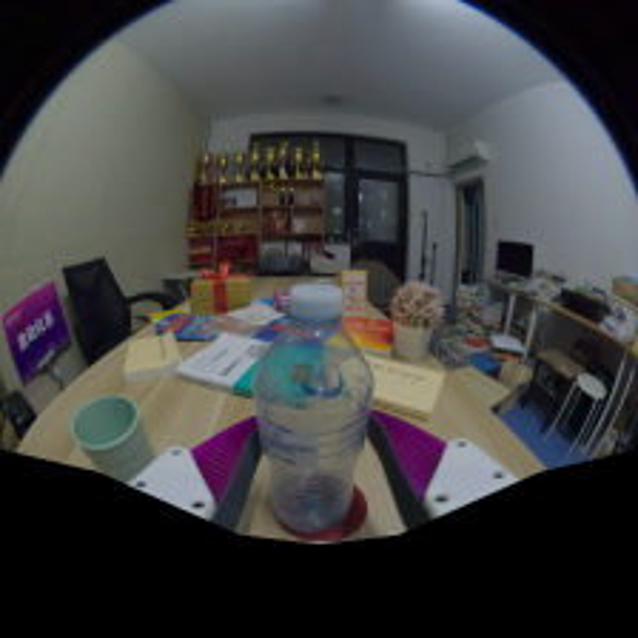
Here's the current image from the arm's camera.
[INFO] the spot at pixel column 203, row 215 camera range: 282 cm
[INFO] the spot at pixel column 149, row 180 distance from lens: 174 cm
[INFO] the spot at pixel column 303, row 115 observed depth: 267 cm
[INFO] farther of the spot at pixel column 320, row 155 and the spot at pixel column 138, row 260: the spot at pixel column 320, row 155
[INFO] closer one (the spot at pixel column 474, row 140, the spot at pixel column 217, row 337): the spot at pixel column 217, row 337
